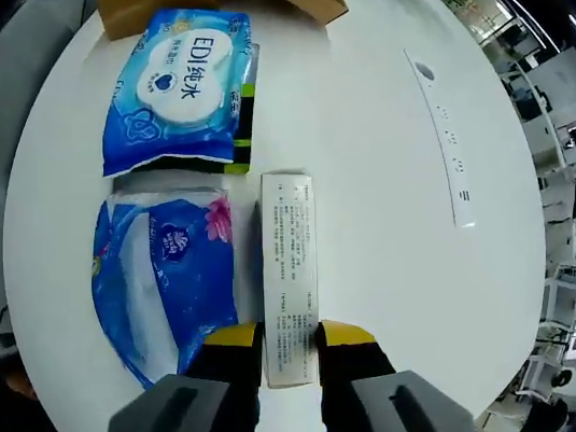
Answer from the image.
(1) which is nearer, the long white strip seen at column 441, row 136 or pixel column 154, row 250
Tell me briefly.
Solution: pixel column 154, row 250
(2) If I'm looking through this camera, how far away is the slim white carton seen at column 289, row 292, in mm? Tell me briefly.
Solution: The slim white carton seen at column 289, row 292 sits about 108 millimeters away.
(3) What's the z-distance of the soft blue pack seen at column 168, row 281 from the camera, in mm? Tell me briefly.
Solution: Depth: 98 millimeters.
(4) Between pixel column 192, row 301 and pixel column 153, row 151, which is nearer the lens? Tell me briefly.
Solution: It looks like pixel column 192, row 301 is nearer.
(5) Check if pixel column 383, row 147 is closer to camera than pixel column 309, row 304.
Solution: No.
(6) Which is closest to the camera between pixel column 384, row 91 and pixel column 214, row 52? Tell me briefly.
Solution: Going with pixel column 214, row 52.
